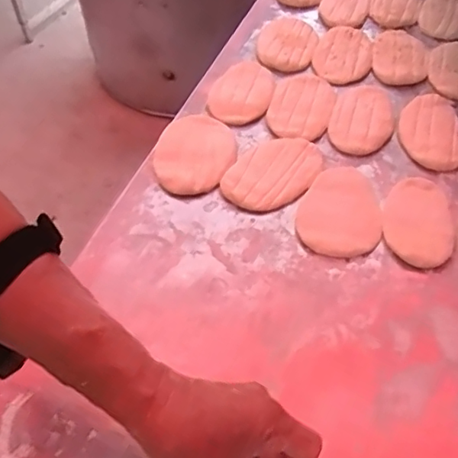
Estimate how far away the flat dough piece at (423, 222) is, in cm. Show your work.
Edge pixels: (420, 177), (420, 268)
Physical size ≈ 9.6 cm
Size in the image = 268 − 177 = 91 px
Focal length ≈ 540 px
Depth = focal length × physical size ÷ size in the image = 540 × 9.6 ÷ 91 = 57.0 cm
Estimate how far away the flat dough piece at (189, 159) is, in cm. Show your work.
Edge pixels: (152, 155), (236, 154)
Physical size ≈ 9.8 cm
Size in the image = √((236 − 152)² + (155 − 154)²) = 84 px
Depth = focal length × physical size ÷ size in the image = 540 × 9.8 ÷ 84 = 63.0 cm
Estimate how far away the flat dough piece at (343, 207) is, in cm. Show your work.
Edge pixels: (338, 167), (338, 257)
Physical size ≈ 9.7 cm
Size in the image = 257 − 167 = 90 px
Depth = focal length × physical size ÷ size in the image = 540 × 9.7 ÷ 90 = 58.2 cm
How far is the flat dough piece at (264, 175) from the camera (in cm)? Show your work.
Edge pixels: (224, 198), (319, 151)
Physical size ≈ 11.9 cm
Size in the image = √((319 − 224)² + (198 − 151)²) = 106 px
Depth = focal length × physical size ÷ size in the image = 540 × 11.9 ÷ 106 = 60.6 cm
